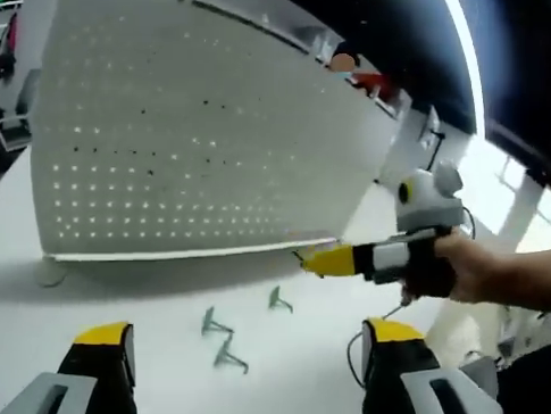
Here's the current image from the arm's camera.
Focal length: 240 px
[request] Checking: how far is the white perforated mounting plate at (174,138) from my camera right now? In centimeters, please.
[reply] About 27.7cm
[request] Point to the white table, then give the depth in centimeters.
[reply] (140,308), 26.5cm
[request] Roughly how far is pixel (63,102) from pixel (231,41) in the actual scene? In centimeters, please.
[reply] About 21.3cm
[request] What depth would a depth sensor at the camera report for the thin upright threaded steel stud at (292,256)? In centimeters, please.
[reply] Thin upright threaded steel stud not found
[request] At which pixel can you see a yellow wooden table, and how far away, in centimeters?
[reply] No yellow wooden table in this image
